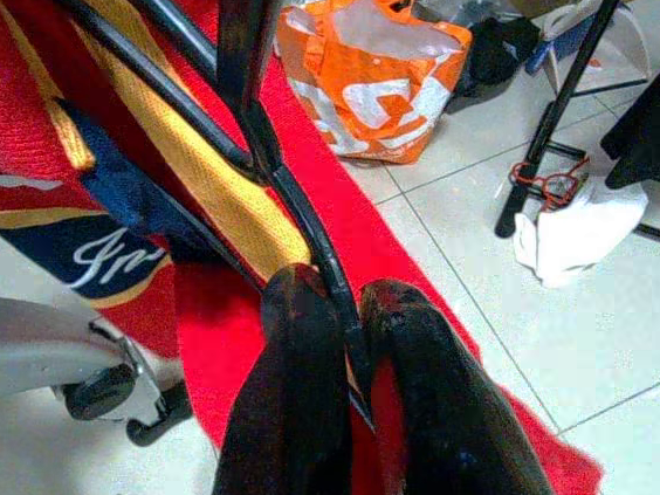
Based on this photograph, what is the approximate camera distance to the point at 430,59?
818mm

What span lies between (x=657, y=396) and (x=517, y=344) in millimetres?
223

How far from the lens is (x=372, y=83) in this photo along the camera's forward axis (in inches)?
34.57

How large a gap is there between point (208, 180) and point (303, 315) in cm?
4.5

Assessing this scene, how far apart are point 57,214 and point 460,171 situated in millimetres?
929

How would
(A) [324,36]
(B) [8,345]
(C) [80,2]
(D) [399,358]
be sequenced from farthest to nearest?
1. (A) [324,36]
2. (B) [8,345]
3. (C) [80,2]
4. (D) [399,358]

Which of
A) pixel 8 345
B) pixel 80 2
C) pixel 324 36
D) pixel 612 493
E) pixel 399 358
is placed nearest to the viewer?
pixel 399 358

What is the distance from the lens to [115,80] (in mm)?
100

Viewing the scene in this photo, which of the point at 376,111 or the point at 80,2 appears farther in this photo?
the point at 376,111

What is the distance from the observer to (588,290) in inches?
34.31

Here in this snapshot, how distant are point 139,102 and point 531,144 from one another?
1.024 m

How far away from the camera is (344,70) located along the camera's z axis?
0.886 metres

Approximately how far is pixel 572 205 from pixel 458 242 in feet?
0.755

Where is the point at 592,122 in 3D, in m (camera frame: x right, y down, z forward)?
(0.576, -0.275, 1.051)

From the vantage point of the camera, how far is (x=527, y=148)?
1.030 m

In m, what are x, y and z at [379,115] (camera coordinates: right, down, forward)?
(0.095, -0.255, 0.914)

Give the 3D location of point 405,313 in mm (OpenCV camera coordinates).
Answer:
(12, 10, 75)

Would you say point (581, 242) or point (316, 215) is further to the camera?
point (581, 242)

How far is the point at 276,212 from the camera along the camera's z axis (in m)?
0.105

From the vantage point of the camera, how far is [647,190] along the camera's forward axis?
37.72 inches

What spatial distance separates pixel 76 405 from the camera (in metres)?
0.534

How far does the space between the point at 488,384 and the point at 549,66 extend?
1230mm

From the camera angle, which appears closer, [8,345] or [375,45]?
[8,345]
